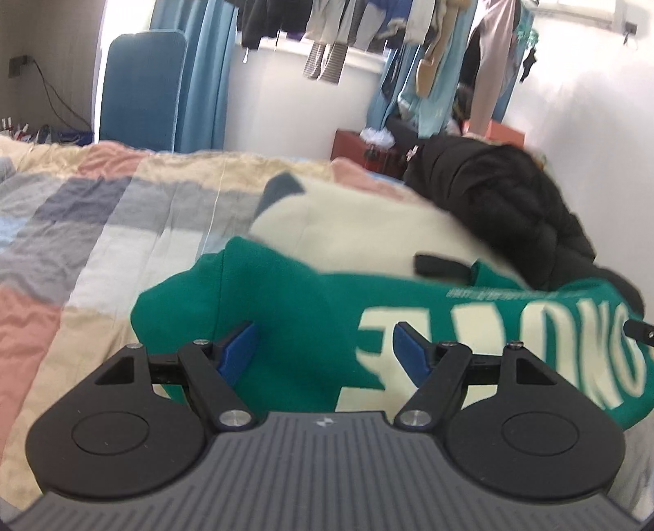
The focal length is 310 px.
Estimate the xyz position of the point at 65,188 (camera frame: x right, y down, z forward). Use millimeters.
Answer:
(-524, -140, 441)

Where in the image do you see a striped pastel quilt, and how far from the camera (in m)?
(102, 229), 0.389 m

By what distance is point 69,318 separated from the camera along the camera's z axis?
0.855ft

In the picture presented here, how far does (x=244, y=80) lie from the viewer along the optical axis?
1.96 metres

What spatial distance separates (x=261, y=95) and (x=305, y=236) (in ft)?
6.93

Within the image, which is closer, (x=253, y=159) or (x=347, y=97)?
(x=253, y=159)

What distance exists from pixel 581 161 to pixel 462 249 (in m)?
1.77

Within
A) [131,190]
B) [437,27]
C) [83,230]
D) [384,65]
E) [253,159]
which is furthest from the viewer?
[384,65]

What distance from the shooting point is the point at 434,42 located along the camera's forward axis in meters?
1.16

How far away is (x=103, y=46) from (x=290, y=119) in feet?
5.28

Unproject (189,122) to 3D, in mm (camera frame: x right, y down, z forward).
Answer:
(-934, -932, 1811)

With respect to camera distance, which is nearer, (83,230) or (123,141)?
(83,230)

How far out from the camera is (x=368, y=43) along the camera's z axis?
140.2 cm

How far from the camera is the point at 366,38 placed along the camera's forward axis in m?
1.38

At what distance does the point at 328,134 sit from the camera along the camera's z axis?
7.948 ft

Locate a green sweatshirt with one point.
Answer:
[294,311]

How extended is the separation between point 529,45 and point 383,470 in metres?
2.22

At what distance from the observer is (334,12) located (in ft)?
4.01

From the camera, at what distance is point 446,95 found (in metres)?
1.38
